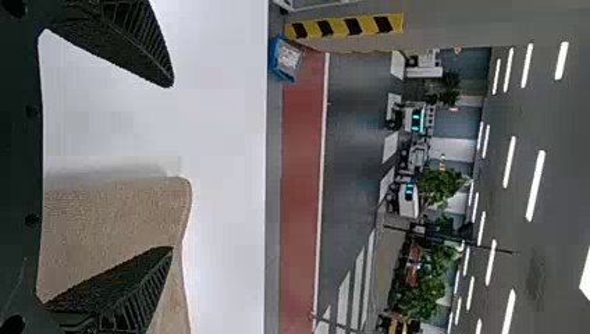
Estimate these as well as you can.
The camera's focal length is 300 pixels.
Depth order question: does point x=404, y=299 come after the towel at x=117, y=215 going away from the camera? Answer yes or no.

yes

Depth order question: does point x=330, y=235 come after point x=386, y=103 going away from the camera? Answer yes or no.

no

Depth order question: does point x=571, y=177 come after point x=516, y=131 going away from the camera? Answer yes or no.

no

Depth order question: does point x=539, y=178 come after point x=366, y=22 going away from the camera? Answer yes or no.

yes

